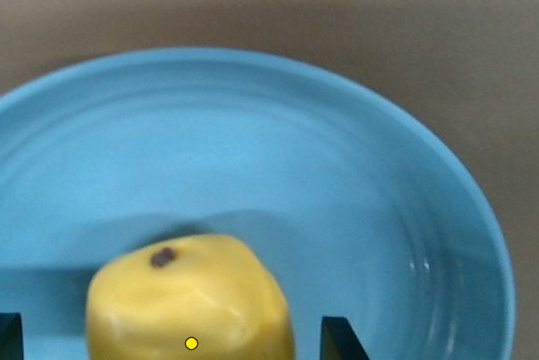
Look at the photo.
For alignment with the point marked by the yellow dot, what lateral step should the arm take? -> Around 0.6 cm right.
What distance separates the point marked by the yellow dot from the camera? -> Around 13.6 cm.
